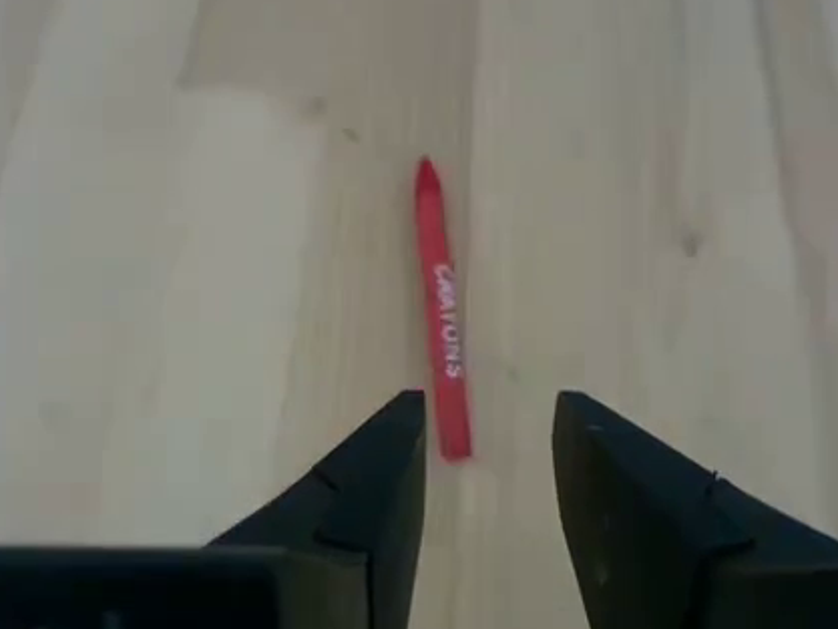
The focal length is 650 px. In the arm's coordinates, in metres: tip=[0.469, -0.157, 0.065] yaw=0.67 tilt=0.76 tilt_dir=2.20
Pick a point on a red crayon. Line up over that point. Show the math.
Red crayon: pixel (439, 318)
Spot straight below the gripper: (461, 477)
Error right in the picture ≈ -0.006 m
Error up in the picture ≈ 0.043 m
Picture right, in the arm's axes = (cos(yaw), sin(yaw)) = (cos(0.67), sin(0.67)) = (0.784, 0.621)
Picture up, in the arm's axes = (-sin(yaw), cos(yaw)) = (-0.621, 0.784)
Move = error right * picture right + error up * picture up = -0.006 * (0.784, 0.621) + 0.043 * (-0.621, 0.784) = (-0.031, 0.030) m
New position = tip + move = (0.469, -0.157) + (-0.031, 0.030) = (0.438, -0.127) m
Length of the move = sqrt((-0.031)^2 + 0.030^2) = 0.043 m
Lined up to begin with (within 0.02 m)? 0.043 >= 0.02, so no
